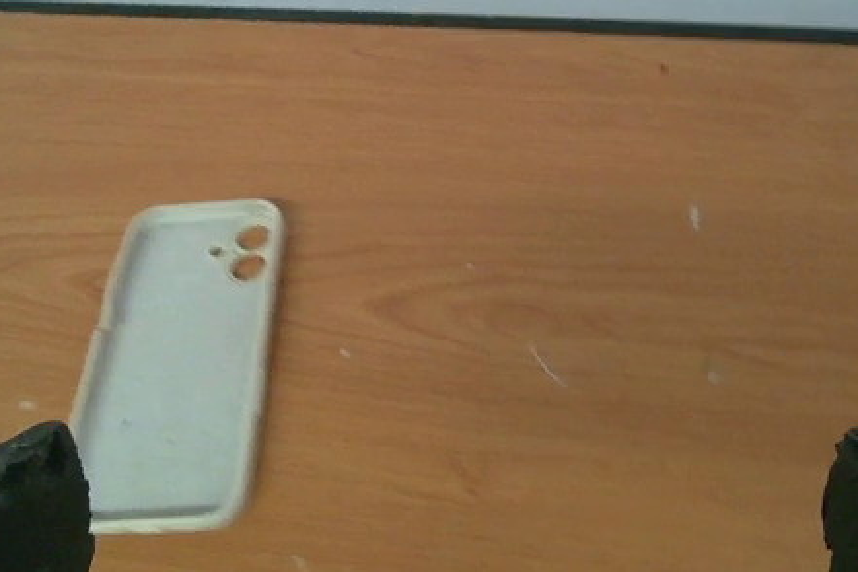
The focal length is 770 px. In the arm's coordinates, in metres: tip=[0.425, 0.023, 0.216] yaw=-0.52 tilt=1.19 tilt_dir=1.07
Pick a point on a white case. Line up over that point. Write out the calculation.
White case: pixel (181, 362)
Where the gripper would land: below the image
Offset right in the image ≈ -0.125 m
Offset up in the image ≈ 0.119 m
Image right, in the arm's axes = (cos(yaw), sin(yaw)) = (cos(-0.52), sin(-0.52)) = (0.868, -0.497)
Image up, in the arm's axes = (-sin(yaw), cos(yaw)) = (0.497, 0.868)
Move = offset right · image right + offset up · image up = -0.125 · (0.868, -0.497) + 0.119 · (0.497, 0.868) = (-0.049, 0.165) m
Goal = tip + move = (0.425, 0.023) + (-0.049, 0.165) = (0.376, 0.188) m
Distance to move = √((-0.049)² + 0.165²) = 0.172 m
Lined up already (within 0.02 m)? 0.172 ≥ 0.02, so no
